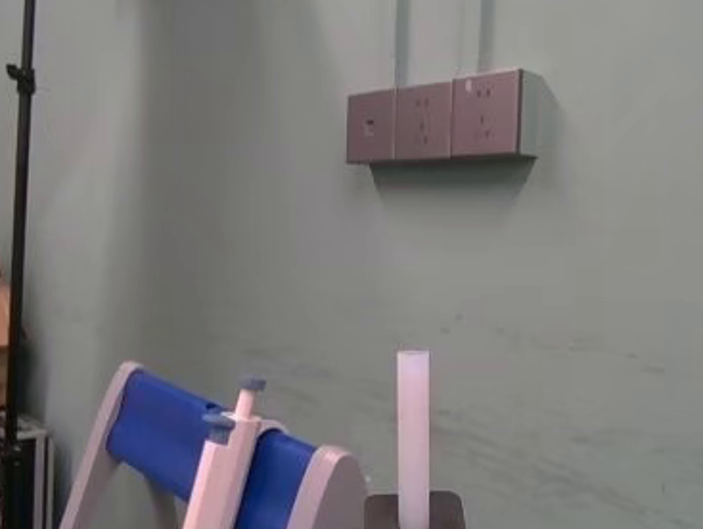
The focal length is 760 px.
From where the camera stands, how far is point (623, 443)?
2.319 ft

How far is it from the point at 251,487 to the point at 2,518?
41.62 inches

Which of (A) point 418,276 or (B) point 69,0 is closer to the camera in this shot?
(A) point 418,276

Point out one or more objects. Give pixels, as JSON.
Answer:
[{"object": "stirring rod", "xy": [414, 430]}]

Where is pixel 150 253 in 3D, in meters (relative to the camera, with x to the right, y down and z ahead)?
(-0.373, -0.020, 1.407)

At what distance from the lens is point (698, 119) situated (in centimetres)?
65.5

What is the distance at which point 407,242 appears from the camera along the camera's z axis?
3.010ft

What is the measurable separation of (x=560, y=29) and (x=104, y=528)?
138.6cm

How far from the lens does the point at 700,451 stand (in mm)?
653

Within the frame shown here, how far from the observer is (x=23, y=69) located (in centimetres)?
112.3

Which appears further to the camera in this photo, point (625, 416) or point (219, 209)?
point (219, 209)

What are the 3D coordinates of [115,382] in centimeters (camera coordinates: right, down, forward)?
(-20.3, 10.1, 65.4)

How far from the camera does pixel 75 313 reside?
65.54 inches

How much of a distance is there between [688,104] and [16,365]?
1079mm

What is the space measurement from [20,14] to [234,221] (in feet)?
4.16

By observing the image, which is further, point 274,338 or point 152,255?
point 152,255

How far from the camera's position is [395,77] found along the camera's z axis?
93.1 centimetres

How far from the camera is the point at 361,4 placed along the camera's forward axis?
983mm
